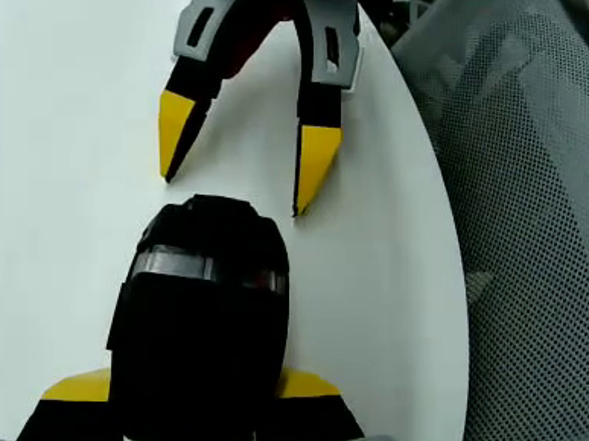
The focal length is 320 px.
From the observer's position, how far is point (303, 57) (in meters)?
0.172

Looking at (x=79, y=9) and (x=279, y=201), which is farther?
(x=79, y=9)

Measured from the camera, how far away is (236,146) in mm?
202

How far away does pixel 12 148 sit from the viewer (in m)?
0.163

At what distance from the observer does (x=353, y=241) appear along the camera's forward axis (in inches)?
7.42

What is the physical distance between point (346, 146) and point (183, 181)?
11.5cm

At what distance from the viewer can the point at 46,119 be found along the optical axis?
18.1 centimetres

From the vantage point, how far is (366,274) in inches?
7.11

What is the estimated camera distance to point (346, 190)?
0.671 ft

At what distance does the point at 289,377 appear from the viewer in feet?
0.320

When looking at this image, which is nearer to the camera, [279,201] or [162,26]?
[279,201]

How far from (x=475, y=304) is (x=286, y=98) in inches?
8.38

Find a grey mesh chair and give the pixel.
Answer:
(557, 206)

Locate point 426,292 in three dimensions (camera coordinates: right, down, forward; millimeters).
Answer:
(83, 43, 184)

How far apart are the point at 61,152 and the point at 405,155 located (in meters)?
0.247

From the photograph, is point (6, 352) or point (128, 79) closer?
point (6, 352)

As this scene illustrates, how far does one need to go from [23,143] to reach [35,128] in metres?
0.016

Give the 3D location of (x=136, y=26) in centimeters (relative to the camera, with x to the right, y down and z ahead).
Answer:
(-14.8, -20.1, 25.7)
